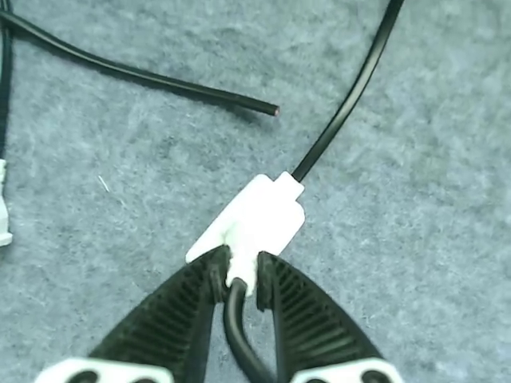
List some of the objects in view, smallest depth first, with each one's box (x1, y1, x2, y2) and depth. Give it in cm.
black cable: [0, 10, 279, 116]; 15.0 cm
black cable: [0, 0, 13, 159]; 15.2 cm
black cable: [292, 0, 404, 182]; 15.3 cm

